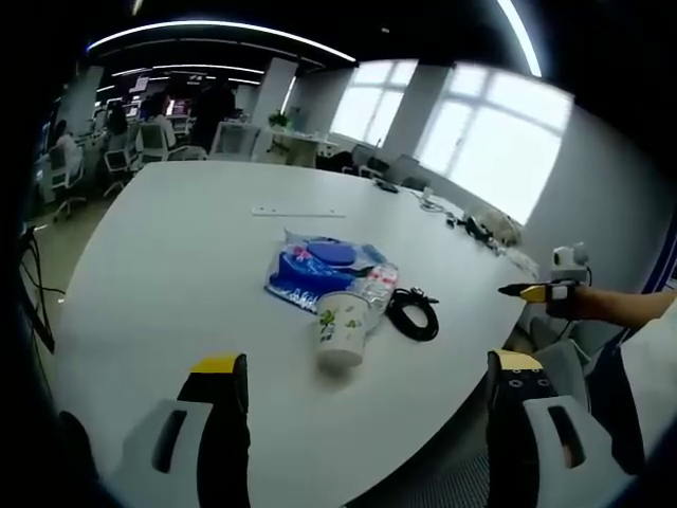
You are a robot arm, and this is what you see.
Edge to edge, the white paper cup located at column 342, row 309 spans 6 centimetres.
